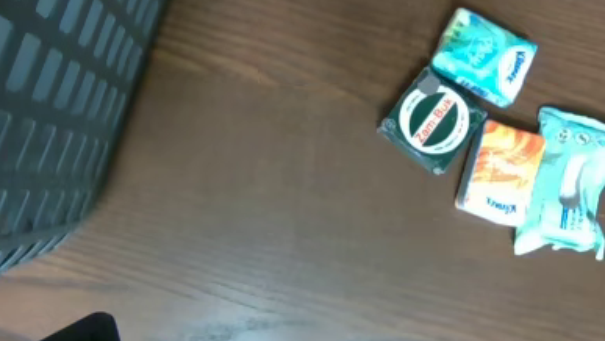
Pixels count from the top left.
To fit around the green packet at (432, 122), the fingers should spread 63 millimetres.
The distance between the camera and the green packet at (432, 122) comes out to 403 millimetres.
